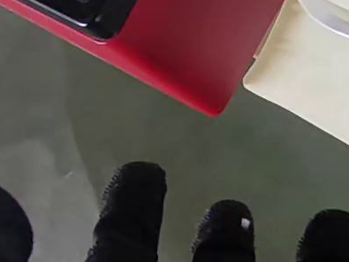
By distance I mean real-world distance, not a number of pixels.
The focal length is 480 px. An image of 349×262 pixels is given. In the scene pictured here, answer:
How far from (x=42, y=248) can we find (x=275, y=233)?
13.12 inches

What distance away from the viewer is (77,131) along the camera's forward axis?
71.1cm

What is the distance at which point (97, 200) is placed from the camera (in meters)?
0.678

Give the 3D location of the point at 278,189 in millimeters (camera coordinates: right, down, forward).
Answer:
(133, 76, 614)

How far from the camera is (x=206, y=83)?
355 millimetres

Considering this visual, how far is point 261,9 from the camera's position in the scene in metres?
0.370

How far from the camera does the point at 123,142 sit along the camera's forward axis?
686 mm

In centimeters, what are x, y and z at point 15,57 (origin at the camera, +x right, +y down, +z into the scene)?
(-24.9, -11.4, 77.4)

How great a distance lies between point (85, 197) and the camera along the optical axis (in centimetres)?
68.5

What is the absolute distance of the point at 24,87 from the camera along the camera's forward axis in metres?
0.757

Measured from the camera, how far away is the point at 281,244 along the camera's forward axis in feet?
1.964

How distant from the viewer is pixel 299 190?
1.987 feet

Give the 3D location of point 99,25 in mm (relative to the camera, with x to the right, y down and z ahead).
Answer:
(-37, -52, 246)

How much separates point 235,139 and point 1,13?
0.441m

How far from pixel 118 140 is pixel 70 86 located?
4.65 inches
